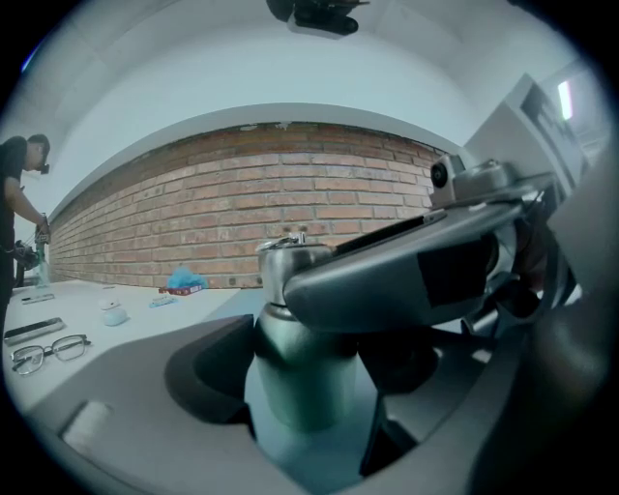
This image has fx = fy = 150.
hey which is further back, point (x=327, y=338) or point (x=337, y=134) Answer: Point (x=337, y=134)
Depth reading at point (x=241, y=278), in inches? Answer: ~19.4 inches
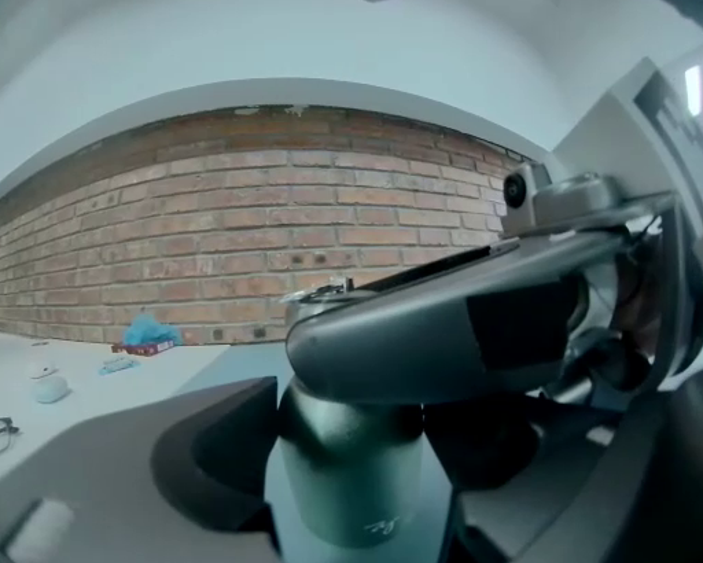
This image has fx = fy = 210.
hey which is further back, point (x=455, y=455) or point (x=201, y=290) Answer: Point (x=201, y=290)
Depth reading at point (x=357, y=463), in inches? Answer: ~3.3 inches
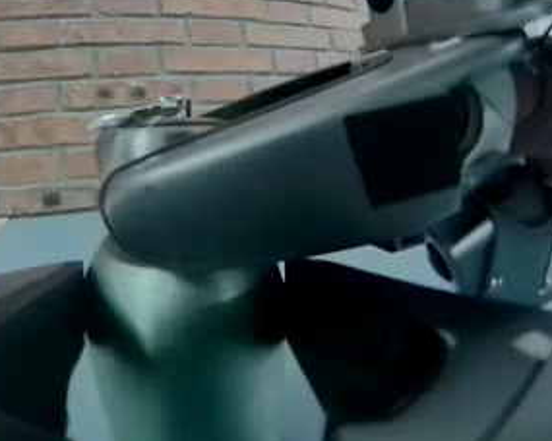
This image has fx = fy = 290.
hey which is further back, point (x=72, y=223) or the bottle at (x=177, y=358) Answer: Point (x=72, y=223)
Depth reading at point (x=289, y=29), in inches? Answer: ~21.7 inches
